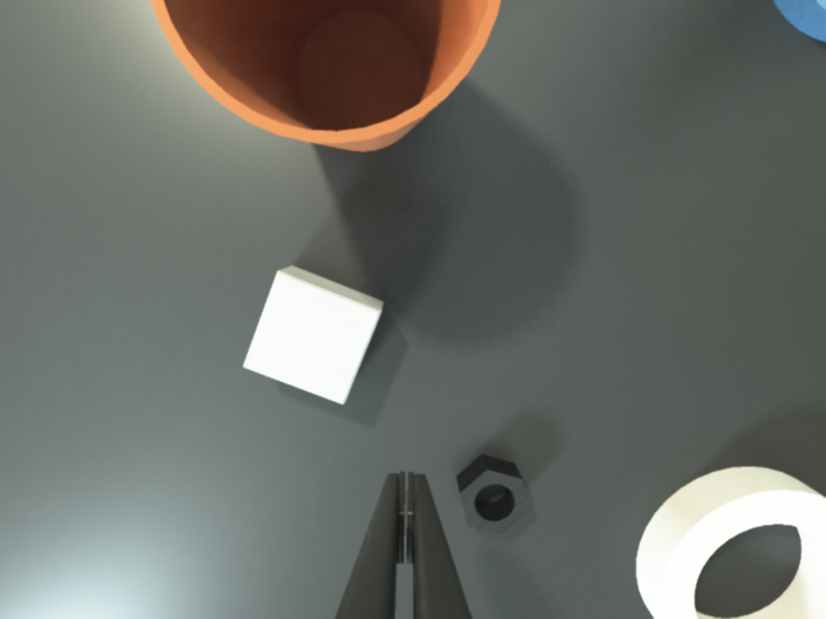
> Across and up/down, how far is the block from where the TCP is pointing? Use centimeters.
The move is 4.1 centimeters to the left and 4.1 centimeters up.
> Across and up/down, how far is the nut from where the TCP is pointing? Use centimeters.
The move is 4.8 centimeters to the right and 5.8 centimeters down.
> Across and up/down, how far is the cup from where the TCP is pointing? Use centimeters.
The move is 3.5 centimeters to the left and 16.1 centimeters up.
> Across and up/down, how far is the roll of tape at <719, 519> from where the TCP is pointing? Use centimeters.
The move is 15.4 centimeters to the right and 5.5 centimeters down.
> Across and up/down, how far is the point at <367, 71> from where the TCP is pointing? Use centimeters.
The move is 1.8 centimeters to the left and 15.7 centimeters up.
